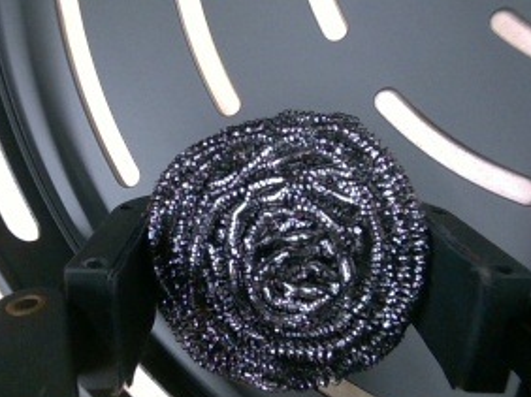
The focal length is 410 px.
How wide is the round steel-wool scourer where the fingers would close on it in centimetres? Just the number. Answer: 5
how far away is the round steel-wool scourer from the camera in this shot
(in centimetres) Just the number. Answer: 6
